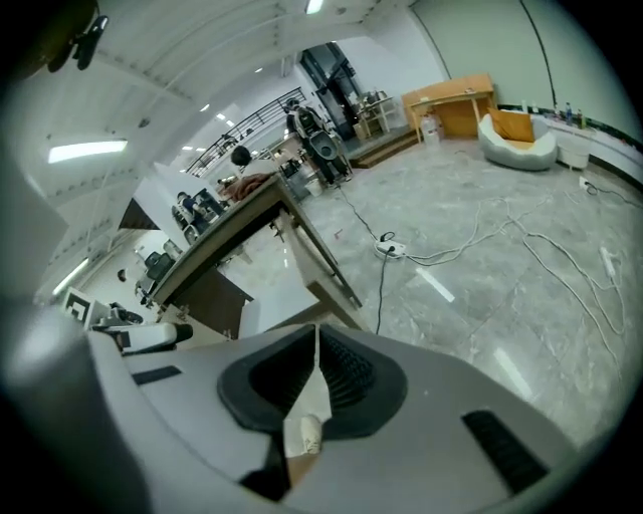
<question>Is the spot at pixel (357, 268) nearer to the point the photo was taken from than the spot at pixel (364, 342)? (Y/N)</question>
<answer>N</answer>
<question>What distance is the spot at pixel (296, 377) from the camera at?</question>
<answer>8.3 centimeters</answer>
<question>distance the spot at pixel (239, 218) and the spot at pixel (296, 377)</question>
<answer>45.9 centimeters</answer>
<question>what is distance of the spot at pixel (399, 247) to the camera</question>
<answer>93.2 centimeters</answer>
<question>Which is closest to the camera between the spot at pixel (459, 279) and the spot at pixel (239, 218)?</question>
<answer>the spot at pixel (239, 218)</answer>
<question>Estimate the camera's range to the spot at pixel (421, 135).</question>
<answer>212.5 centimeters</answer>
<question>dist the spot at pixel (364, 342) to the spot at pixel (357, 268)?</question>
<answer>98.9 centimeters</answer>
